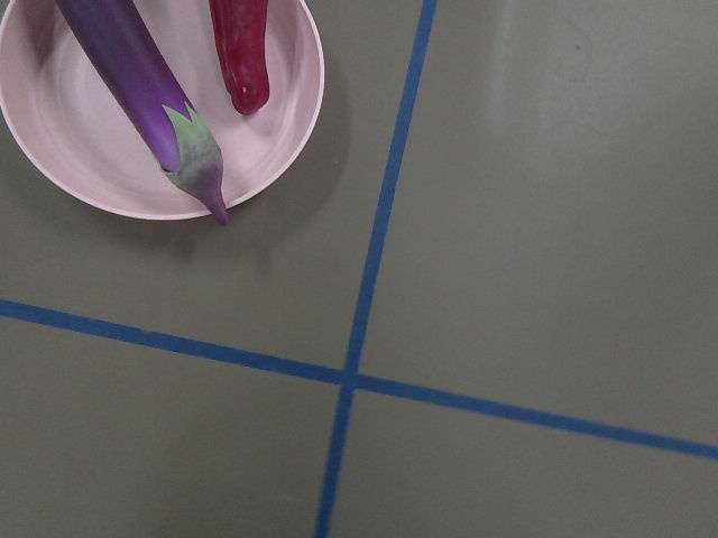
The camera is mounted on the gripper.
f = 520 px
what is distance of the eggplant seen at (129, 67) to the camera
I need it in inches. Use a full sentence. The eggplant seen at (129, 67) appears at a camera distance of 11.8in.
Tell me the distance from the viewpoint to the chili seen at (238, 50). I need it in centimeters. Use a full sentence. The chili seen at (238, 50) lies at roughly 32.9cm from the camera.
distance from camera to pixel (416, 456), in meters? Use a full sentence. In camera coordinates, pixel (416, 456) has a depth of 0.355m.
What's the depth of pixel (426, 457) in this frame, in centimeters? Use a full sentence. Pixel (426, 457) is at a depth of 35.6cm.
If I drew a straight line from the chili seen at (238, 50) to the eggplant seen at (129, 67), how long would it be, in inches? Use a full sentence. The distance separating the chili seen at (238, 50) and the eggplant seen at (129, 67) is roughly 2.6in.
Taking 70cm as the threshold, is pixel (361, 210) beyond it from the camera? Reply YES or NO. NO
